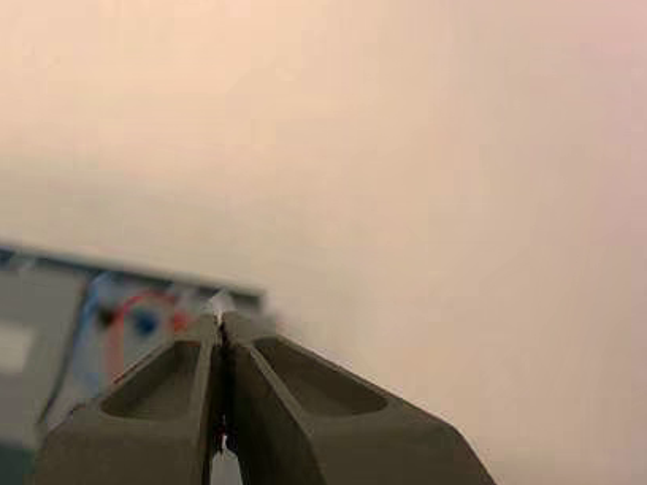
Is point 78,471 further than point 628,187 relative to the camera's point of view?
No

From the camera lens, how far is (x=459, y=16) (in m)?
0.540

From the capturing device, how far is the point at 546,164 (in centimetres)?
49.9

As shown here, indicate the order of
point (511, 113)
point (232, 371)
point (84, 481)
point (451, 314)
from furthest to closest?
1. point (511, 113)
2. point (451, 314)
3. point (232, 371)
4. point (84, 481)

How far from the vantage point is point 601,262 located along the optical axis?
476 millimetres

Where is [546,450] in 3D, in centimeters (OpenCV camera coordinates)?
(12.7, 12.3, 43.6)

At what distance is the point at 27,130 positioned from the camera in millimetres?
498

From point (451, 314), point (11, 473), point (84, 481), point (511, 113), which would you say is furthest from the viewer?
point (511, 113)

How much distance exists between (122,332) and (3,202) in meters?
0.192

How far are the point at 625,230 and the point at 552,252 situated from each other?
4.9 cm

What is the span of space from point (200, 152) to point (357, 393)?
1.369ft

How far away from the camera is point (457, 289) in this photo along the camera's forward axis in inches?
18.35

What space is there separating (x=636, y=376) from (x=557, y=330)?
0.049 meters

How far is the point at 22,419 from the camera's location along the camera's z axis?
1.126 feet

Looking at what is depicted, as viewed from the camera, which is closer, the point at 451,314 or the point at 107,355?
the point at 107,355

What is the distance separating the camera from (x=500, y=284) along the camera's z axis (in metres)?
0.468

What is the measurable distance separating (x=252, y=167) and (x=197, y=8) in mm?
154

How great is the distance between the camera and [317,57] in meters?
0.525

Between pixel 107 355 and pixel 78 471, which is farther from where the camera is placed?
pixel 107 355

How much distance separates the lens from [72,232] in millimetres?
470

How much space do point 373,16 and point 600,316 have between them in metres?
0.268

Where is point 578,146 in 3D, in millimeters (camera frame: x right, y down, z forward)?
(170, -67, 505)

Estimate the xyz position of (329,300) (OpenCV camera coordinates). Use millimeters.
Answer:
(1, 38, 461)
